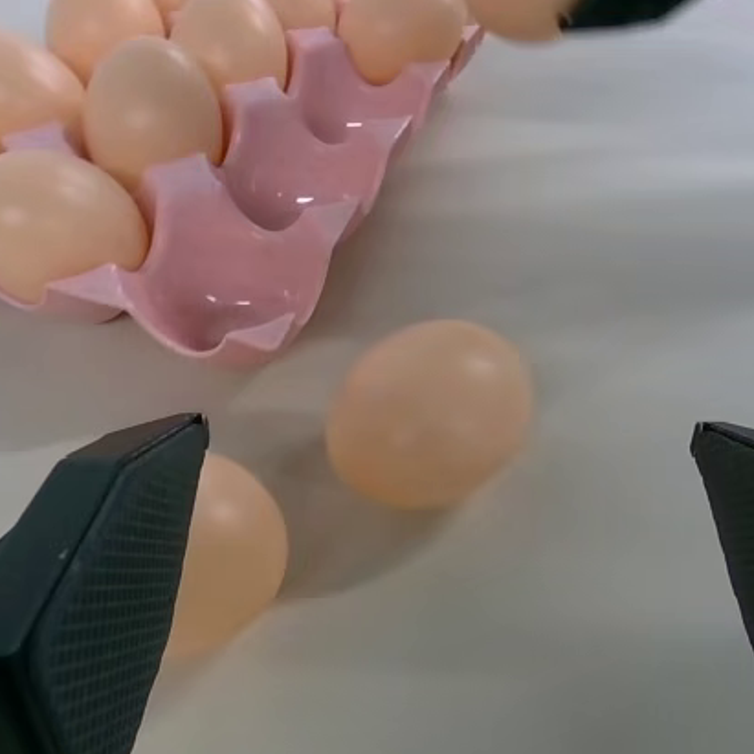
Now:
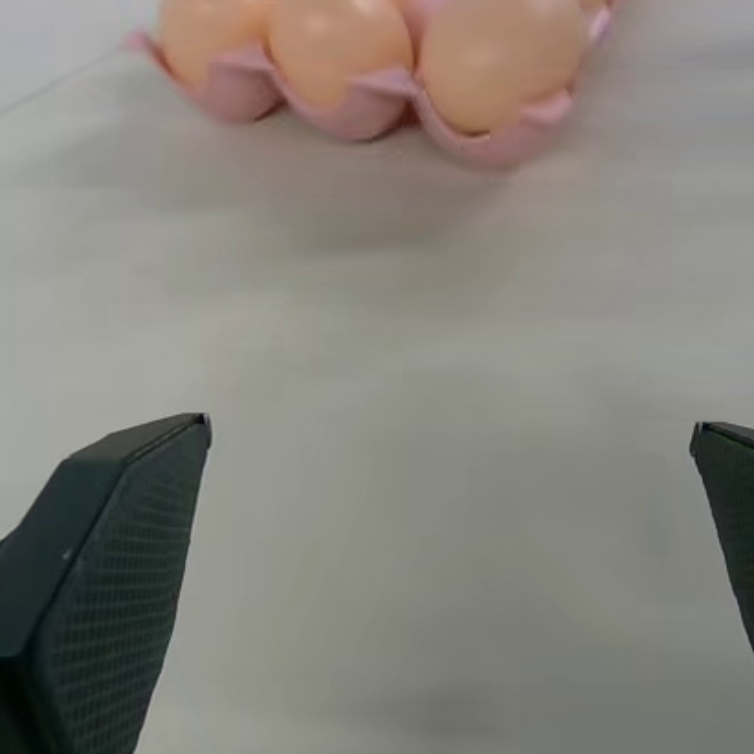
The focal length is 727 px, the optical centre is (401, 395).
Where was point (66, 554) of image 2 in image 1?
on the gripper
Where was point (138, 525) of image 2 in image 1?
on the gripper
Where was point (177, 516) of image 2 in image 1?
on the gripper
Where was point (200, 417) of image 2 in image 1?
on the gripper
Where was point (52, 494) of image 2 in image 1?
on the gripper
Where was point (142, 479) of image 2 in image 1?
on the gripper
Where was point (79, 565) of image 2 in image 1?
on the gripper
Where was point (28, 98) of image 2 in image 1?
out of view
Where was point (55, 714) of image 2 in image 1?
on the gripper
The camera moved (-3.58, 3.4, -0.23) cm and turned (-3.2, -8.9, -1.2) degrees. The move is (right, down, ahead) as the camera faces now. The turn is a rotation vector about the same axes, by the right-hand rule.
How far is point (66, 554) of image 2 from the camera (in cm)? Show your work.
In image 1: it moves with the camera, so can't triangulate
Depth: about 6.3 cm
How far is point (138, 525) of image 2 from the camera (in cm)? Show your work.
In image 1: it moves with the camera, so can't triangulate
Depth: about 7.5 cm
